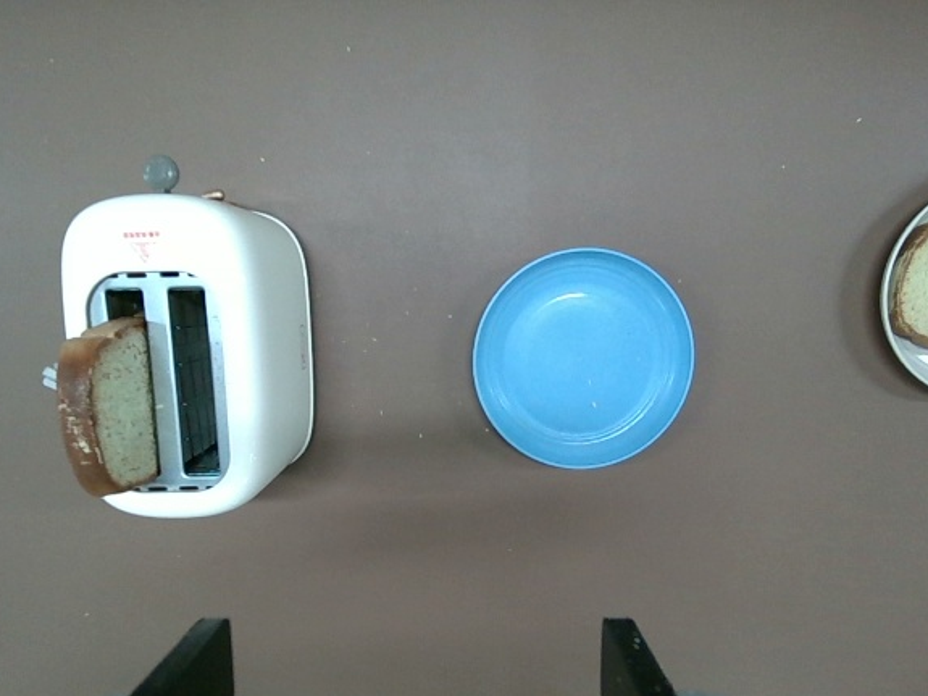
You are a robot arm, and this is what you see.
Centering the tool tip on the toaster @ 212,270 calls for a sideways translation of 15 centimeters left.
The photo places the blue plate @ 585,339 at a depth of 57 centimeters.
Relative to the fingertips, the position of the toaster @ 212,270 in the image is higher.
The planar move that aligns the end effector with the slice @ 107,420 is 20 centimeters left and 3 centimeters up.
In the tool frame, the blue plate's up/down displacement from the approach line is 8 centimeters up.
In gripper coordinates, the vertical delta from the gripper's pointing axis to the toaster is 12 centimeters up.
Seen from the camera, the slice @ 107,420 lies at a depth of 37 centimeters.
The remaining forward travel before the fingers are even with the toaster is 26 centimeters.
